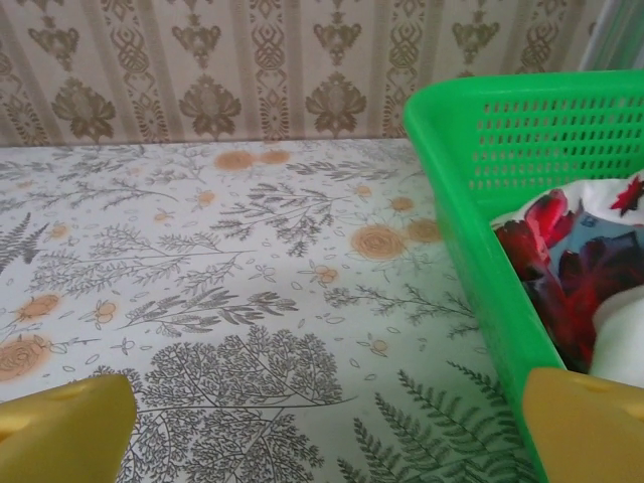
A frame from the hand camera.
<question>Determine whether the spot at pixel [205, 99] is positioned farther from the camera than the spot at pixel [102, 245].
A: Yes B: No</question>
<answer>A</answer>
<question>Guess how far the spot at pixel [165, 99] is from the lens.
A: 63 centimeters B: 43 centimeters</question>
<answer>B</answer>
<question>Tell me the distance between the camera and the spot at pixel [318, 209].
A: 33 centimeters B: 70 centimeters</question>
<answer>A</answer>
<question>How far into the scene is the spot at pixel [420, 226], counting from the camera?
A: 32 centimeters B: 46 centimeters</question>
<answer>A</answer>
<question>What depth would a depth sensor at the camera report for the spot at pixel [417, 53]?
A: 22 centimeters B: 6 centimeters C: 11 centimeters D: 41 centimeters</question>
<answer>D</answer>
